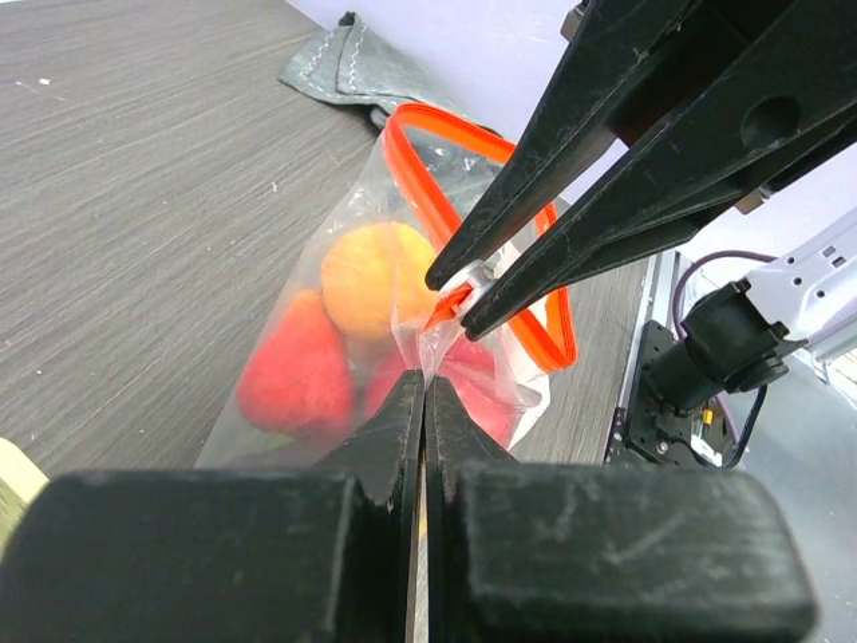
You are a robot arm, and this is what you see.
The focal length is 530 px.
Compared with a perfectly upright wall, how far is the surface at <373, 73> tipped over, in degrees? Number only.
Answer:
81
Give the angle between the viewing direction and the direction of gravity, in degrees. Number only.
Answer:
46
